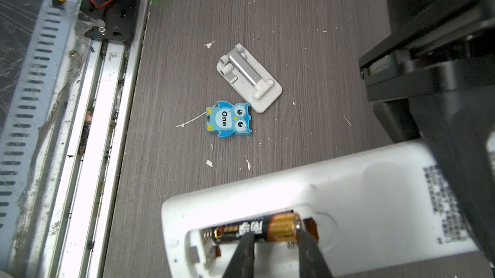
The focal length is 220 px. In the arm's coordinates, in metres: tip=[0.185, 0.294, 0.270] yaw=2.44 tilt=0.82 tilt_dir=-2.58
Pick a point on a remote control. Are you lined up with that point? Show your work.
Remote control: at (352, 190)
Where the gripper would land if it went straight down: (275, 242)
Offset right in the picture ≈ 0.031 m
Offset up in the picture ≈ 0.019 m
Picture right, in the arm's axes = (cos(yaw), sin(yaw)) = (cos(2.44), sin(2.44)) = (-0.764, 0.645)
Picture up, in the arm's axes = (-sin(yaw), cos(yaw)) = (-0.645, -0.764)
Move = offset right × picture right + offset up × picture up = 0.031 × (-0.764, 0.645) + 0.019 × (-0.645, -0.764) = (-0.036, 0.005) m
Goal = tip + move = (0.185, 0.294) + (-0.036, 0.005) = (0.149, 0.299) m
Distance to move = √((-0.036)² + 0.005²) = 0.036 m
Lined up (within 0.02 m)? 0.036 ≥ 0.02, so no
